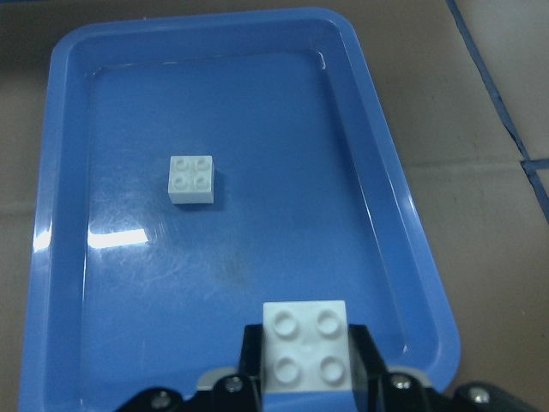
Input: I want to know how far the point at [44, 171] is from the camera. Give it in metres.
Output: Looking through the camera, the point at [44, 171] is about 0.290 m away.
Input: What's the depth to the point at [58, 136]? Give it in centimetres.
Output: The point at [58, 136] appears at a camera distance of 30.3 cm.
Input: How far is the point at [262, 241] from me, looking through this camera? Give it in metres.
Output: The depth of the point at [262, 241] is 0.302 m.
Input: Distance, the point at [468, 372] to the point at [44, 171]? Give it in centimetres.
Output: The segment joining the point at [468, 372] and the point at [44, 171] has a length of 32.9 cm.
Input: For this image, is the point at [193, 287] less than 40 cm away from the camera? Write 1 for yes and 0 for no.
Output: 1
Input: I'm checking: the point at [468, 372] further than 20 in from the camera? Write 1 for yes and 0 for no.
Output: 0
